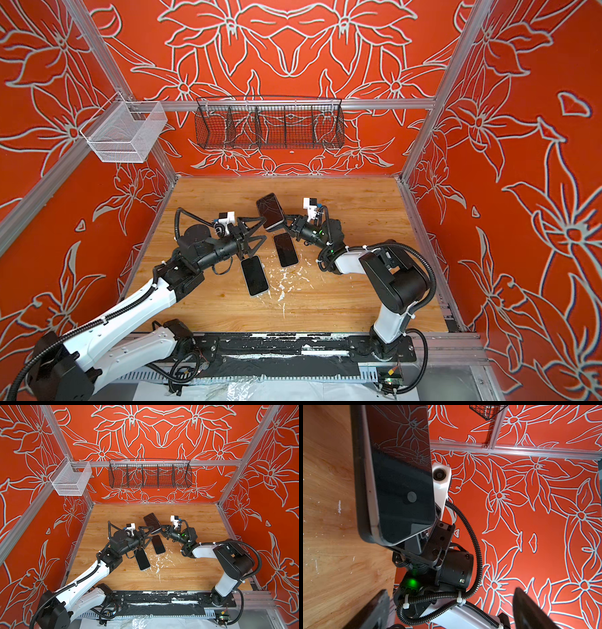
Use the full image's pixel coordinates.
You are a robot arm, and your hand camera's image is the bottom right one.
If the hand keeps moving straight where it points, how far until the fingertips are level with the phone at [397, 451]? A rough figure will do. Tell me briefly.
About 2 inches, forward only.
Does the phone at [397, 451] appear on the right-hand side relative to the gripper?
No
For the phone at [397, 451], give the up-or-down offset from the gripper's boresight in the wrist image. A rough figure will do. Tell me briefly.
Approximately 3 inches up.
